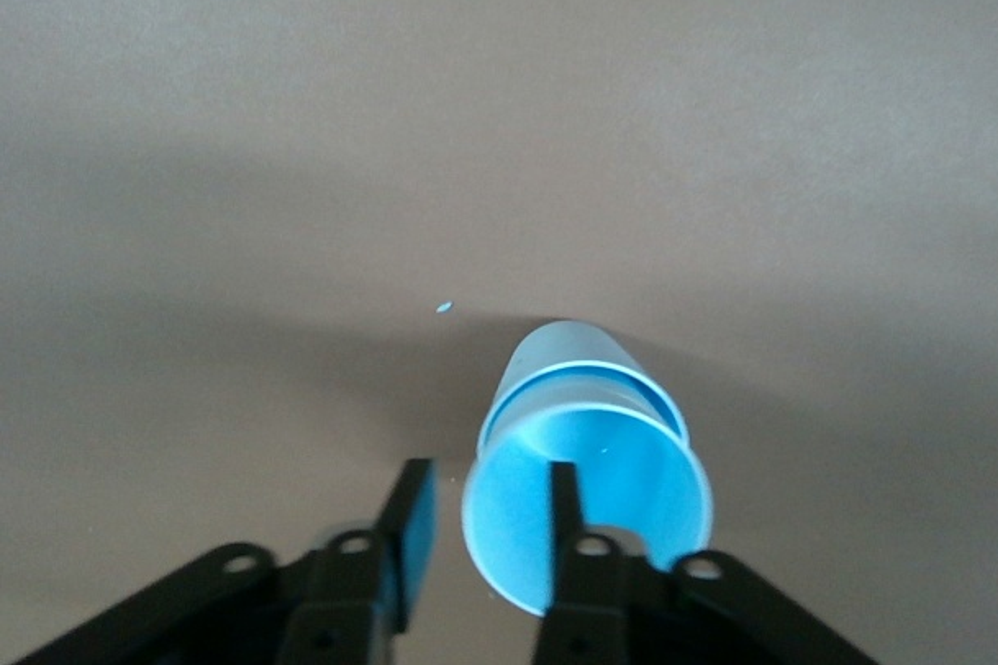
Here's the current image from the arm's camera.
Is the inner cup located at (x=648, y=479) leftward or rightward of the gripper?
I'd say right.
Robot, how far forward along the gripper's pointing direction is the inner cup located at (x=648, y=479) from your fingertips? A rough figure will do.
About 6 cm.
